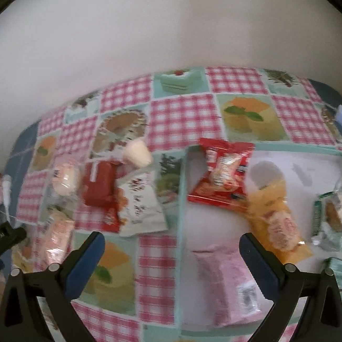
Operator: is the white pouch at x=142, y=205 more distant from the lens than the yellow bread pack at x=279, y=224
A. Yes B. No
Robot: A
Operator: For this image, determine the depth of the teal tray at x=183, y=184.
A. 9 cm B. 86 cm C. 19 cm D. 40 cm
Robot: C
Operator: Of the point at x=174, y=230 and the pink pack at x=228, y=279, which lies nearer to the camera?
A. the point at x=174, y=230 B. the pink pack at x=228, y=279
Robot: B
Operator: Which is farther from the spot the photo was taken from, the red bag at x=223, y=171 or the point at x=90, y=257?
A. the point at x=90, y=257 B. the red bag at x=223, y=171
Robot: B
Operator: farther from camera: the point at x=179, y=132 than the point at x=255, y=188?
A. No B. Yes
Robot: B
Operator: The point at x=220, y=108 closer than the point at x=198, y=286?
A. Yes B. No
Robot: B
